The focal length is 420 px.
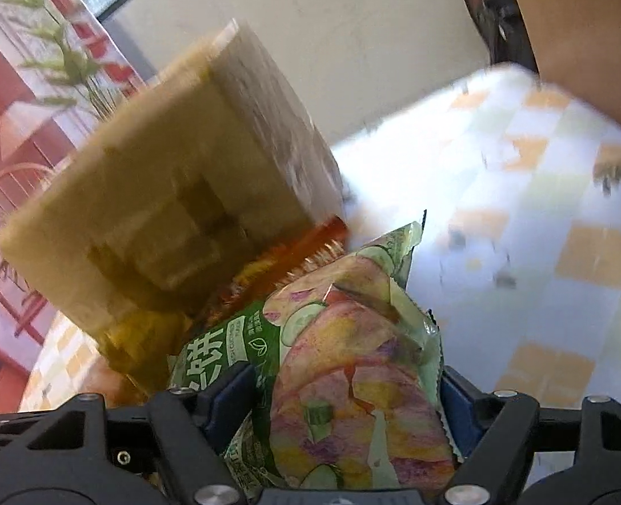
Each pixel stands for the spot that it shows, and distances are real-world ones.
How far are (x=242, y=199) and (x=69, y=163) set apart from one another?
138 millimetres

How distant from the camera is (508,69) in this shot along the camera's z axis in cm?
48.7

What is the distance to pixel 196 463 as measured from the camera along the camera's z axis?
64 mm

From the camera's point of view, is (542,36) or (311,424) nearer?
(311,424)

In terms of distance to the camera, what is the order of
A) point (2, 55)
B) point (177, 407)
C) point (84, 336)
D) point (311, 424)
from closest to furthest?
point (177, 407) < point (311, 424) < point (84, 336) < point (2, 55)

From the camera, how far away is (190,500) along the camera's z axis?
0.054m

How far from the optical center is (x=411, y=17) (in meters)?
1.434

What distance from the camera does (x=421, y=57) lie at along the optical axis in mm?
1538

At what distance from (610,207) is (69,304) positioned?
487mm

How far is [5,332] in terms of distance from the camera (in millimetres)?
943

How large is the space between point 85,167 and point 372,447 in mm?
275

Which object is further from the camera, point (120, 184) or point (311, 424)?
point (120, 184)

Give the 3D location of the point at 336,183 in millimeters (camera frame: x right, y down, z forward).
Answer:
(28, -74, 456)

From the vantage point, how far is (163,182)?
29.0 centimetres

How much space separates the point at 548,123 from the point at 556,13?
13.0cm

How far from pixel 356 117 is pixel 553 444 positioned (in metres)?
1.743

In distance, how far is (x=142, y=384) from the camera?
0.279 m

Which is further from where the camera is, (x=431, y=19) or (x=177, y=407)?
(x=431, y=19)

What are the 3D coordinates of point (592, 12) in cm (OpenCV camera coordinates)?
(24.9, -22.1, 27.6)

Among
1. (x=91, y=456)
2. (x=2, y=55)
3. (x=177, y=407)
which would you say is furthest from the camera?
(x=2, y=55)

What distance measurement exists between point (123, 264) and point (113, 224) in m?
0.041

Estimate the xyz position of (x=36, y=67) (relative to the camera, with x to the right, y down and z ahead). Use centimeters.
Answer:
(-86.6, -58.3, 104.2)

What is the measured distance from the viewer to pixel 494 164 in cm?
36.9
